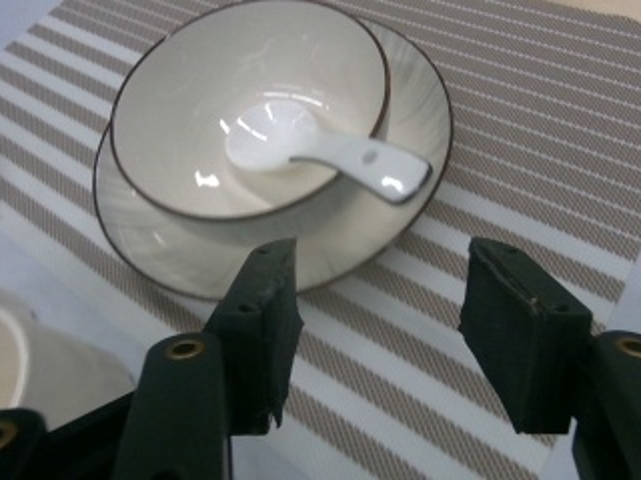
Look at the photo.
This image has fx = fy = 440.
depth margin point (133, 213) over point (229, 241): 53 millimeters.
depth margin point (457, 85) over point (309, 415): 68 millimeters.
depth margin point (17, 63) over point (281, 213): 193 millimeters.
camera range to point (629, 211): 198 millimeters.
